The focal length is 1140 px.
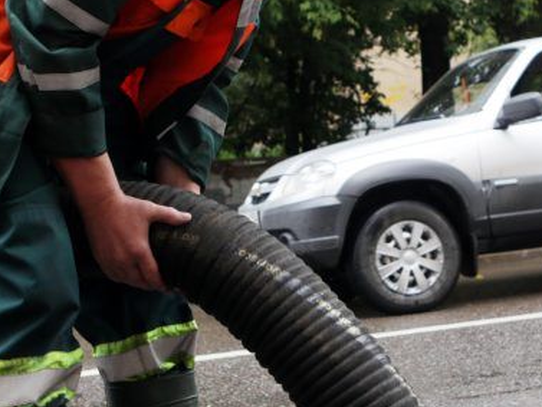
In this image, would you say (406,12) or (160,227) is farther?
(406,12)

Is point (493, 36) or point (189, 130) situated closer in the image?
point (189, 130)

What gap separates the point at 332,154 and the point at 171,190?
5.19 meters

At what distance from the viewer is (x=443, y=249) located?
765cm

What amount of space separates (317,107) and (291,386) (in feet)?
37.8

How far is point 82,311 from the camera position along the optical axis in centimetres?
292

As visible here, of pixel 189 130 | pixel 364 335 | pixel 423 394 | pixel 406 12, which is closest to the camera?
pixel 364 335

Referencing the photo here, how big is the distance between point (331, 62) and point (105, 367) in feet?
32.6

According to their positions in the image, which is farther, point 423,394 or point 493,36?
point 493,36

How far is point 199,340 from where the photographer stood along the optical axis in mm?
7000

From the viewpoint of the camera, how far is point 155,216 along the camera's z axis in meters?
2.41

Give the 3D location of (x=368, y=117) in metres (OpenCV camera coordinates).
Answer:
(1.22, -1.08, 14.15)

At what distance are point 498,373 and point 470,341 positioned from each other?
971 millimetres

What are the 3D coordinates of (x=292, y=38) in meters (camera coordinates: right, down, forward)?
(0.24, -1.75, 12.11)

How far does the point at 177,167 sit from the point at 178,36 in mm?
420

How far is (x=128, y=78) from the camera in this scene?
2797 mm

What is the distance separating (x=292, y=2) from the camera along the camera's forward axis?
10853mm

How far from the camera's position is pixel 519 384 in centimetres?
489

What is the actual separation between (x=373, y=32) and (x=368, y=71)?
1.25 meters

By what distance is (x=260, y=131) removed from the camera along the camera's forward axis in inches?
562

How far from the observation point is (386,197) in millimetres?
7668

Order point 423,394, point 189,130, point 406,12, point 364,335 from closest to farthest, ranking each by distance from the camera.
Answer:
point 364,335 < point 189,130 < point 423,394 < point 406,12

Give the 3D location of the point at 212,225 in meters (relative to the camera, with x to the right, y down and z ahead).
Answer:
(-0.12, 0.04, 2.37)
